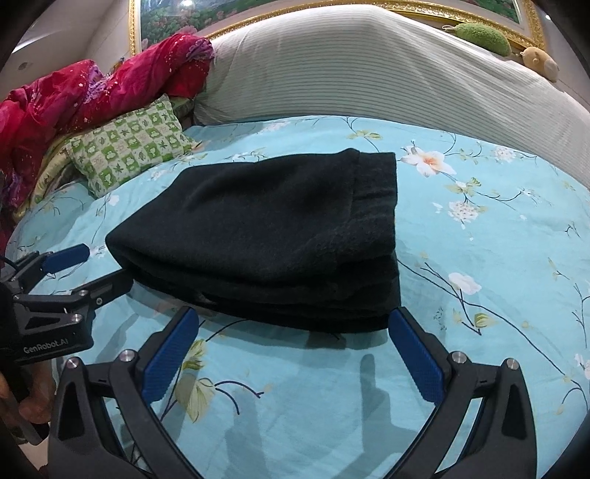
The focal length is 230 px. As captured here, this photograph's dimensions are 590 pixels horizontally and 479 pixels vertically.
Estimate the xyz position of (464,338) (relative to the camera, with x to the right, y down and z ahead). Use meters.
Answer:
(0.118, 0.064, 0.113)

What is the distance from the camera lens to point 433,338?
0.076 meters

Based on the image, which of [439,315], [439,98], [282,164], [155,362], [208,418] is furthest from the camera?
[439,98]

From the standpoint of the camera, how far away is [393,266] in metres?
0.112

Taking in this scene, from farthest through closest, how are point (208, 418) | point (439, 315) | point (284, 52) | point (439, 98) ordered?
point (284, 52)
point (439, 98)
point (439, 315)
point (208, 418)

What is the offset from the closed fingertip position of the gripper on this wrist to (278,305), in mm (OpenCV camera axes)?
(-10, 1, 9)

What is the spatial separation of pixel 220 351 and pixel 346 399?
85 mm

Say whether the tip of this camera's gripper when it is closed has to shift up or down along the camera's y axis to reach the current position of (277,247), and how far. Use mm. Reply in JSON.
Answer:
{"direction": "up", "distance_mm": 35}

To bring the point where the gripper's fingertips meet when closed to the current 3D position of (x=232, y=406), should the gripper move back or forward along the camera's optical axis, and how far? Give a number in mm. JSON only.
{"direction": "back", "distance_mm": 25}

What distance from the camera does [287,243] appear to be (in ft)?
0.431

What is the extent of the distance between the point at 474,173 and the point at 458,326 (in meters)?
0.336

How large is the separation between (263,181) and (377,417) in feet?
0.611

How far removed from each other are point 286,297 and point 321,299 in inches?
0.74

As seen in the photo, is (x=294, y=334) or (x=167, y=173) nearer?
(x=294, y=334)

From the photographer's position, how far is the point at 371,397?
10.3cm

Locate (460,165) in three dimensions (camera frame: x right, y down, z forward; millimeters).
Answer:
(315, -150, 324)

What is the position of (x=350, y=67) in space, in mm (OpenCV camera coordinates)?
(143, -436, 420)

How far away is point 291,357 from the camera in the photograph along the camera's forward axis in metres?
0.130

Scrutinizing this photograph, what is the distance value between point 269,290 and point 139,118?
64.0 centimetres

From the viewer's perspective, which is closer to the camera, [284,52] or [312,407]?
[312,407]

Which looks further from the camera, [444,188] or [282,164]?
[444,188]

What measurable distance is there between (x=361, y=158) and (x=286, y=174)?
0.060 metres

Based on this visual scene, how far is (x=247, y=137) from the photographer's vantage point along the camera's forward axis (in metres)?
0.522

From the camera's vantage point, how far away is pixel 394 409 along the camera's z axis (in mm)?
93

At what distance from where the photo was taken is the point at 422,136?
1.296 feet

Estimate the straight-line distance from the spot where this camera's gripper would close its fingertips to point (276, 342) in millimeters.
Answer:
31

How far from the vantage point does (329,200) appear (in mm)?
143
